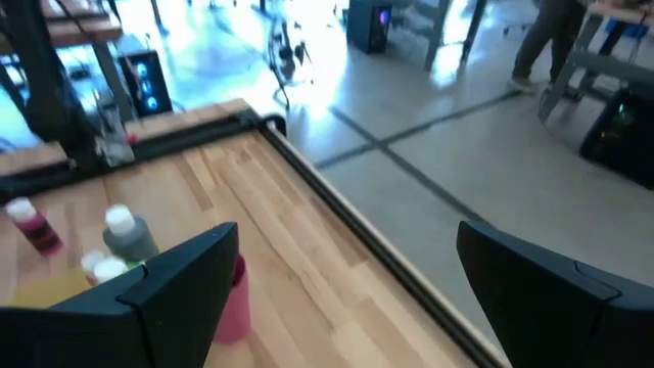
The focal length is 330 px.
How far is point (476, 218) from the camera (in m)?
1.812
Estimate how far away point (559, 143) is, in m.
2.410
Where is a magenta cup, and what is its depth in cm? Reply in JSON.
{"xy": [232, 330], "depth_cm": 41.4}
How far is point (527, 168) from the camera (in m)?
2.178
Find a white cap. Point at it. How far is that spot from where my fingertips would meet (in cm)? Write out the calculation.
Where the fingertips would meet: pixel (357, 238), depth ≈ 10.9 cm
White cap: pixel (119, 218), depth ≈ 38.6 cm
Ahead = object depth - fingertip depth = 38.6 - 10.9 = 27.7 cm
Right of the fingertips ≈ -25.1 cm
Down from the fingertips ≈ 2.5 cm
Distance = √(ahead² + right² + down²) = √(27.7² + (-25.1)² + 2.5²) = 37.5 cm
